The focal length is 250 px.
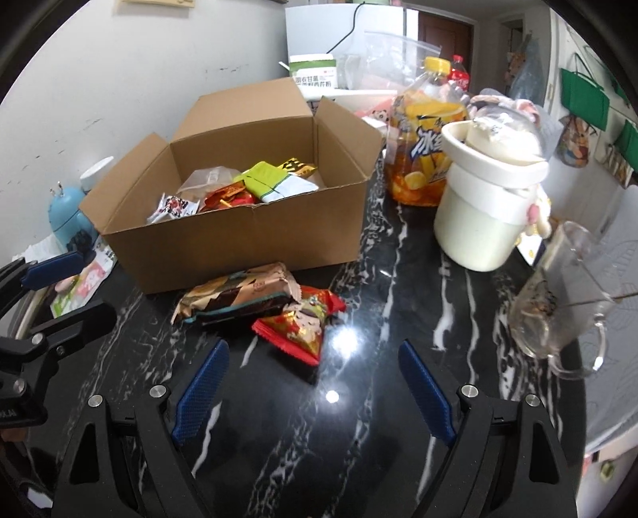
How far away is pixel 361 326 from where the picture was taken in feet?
0.636

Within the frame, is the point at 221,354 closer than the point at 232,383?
Yes

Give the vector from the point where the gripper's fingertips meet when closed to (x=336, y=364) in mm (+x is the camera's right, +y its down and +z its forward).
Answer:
(16, 32, 44)

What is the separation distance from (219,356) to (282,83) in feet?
1.802

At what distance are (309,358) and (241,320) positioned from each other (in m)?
0.078

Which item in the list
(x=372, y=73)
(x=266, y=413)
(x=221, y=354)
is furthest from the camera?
(x=372, y=73)

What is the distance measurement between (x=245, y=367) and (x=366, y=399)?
0.304ft

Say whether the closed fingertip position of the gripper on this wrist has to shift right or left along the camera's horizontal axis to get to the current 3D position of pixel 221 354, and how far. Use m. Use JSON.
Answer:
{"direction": "left", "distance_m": 0.044}

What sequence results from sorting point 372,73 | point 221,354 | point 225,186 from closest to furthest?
point 221,354 → point 225,186 → point 372,73

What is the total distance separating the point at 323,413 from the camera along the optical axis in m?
0.149

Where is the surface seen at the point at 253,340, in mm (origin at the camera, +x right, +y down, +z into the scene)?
(-49, 55, 188)

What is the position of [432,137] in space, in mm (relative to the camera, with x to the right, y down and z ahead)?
(133, -151, 222)

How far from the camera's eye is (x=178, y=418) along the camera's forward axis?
60 millimetres

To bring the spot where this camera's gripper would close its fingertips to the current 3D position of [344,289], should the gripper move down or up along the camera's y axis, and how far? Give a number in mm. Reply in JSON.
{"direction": "up", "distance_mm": 21}

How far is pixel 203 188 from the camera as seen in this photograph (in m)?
0.295

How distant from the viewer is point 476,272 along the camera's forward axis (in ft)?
0.738

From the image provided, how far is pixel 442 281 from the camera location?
0.720ft

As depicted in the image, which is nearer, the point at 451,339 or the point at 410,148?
the point at 451,339

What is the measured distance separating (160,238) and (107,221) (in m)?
0.073

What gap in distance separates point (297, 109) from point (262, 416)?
0.409m

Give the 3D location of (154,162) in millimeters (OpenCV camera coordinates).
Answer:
(-216, -149, 258)

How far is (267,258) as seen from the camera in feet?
0.690

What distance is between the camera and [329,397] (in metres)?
0.156

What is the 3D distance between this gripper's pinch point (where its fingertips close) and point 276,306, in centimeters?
5.2

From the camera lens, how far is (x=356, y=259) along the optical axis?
9.50 inches

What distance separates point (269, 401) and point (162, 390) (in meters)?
0.103
